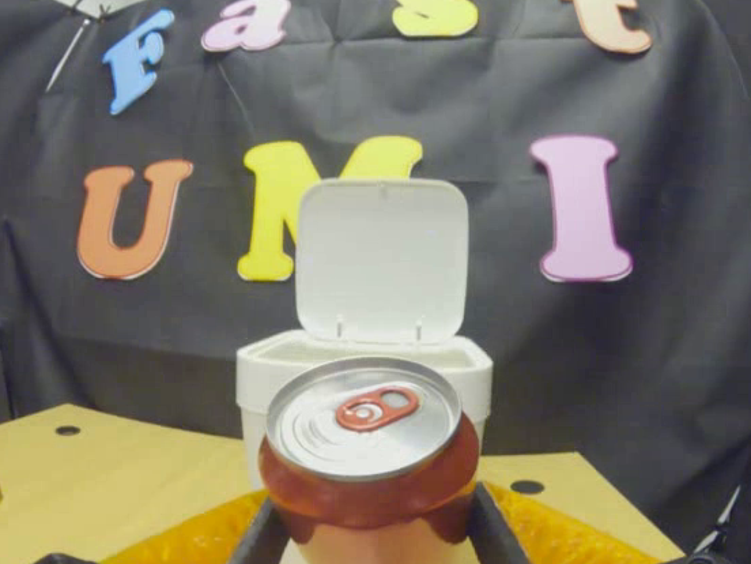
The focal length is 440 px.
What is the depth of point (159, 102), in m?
0.818
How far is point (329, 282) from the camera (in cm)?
47.1
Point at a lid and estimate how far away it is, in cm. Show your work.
Position in the image: (381, 248)
Edges: (295, 261), (467, 261)
Size in pixels = 467 - 295 = 172 px
True size ~ 18.5 cm
Distance from the camera = focal length * true size / size in pixels = 440 * 18.5 / 172 = 47.3 cm
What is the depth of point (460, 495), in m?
0.107
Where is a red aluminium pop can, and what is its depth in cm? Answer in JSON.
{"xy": [369, 452], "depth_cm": 10.4}
